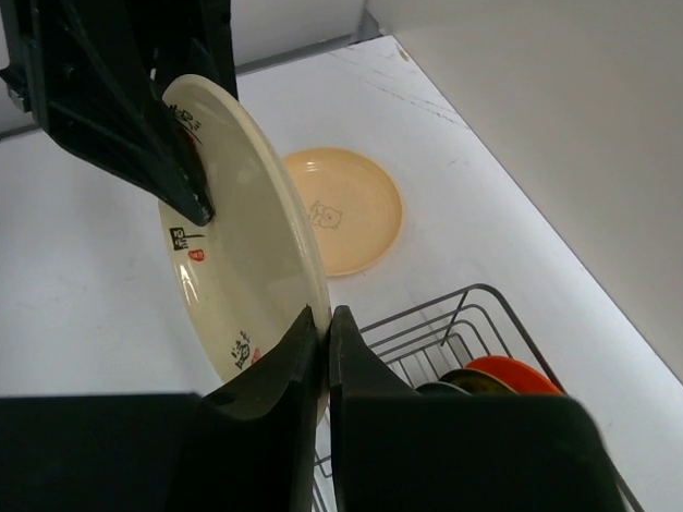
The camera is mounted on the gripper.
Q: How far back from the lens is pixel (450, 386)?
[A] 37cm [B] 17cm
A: [A] 37cm
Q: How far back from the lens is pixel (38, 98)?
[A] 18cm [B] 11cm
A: [A] 18cm
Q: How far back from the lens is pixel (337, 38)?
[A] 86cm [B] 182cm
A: [A] 86cm
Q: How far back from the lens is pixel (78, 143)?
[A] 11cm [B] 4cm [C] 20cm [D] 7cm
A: [C] 20cm
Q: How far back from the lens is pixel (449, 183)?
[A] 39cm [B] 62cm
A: [B] 62cm
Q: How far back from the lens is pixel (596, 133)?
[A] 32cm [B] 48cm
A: [B] 48cm
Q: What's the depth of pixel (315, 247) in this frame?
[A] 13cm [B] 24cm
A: [A] 13cm
